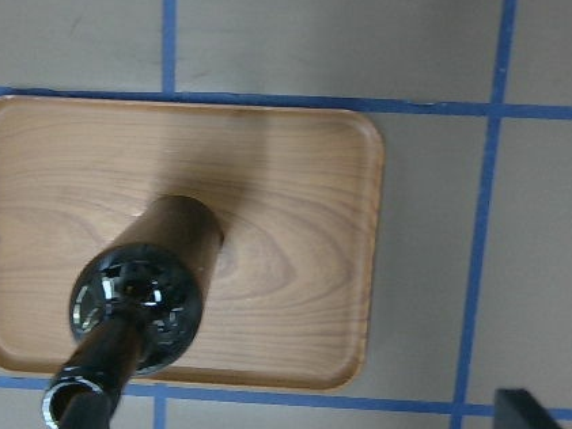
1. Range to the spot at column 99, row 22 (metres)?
~0.457 metres
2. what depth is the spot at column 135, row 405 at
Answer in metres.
~0.528 metres
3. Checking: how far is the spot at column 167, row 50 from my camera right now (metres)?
~0.462 metres
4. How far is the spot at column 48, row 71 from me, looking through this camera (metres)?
~0.464 metres
